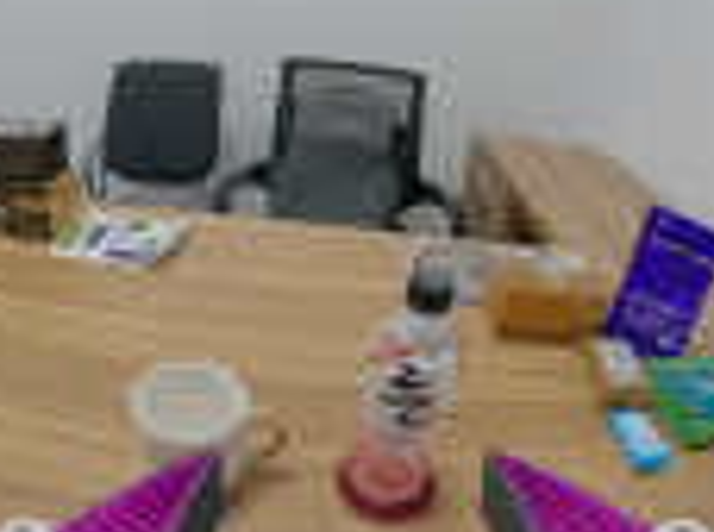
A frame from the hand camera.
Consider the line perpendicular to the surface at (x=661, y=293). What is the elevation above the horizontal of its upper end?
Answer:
8°
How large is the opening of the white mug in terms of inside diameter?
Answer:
8.3 centimeters
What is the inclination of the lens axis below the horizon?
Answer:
29°
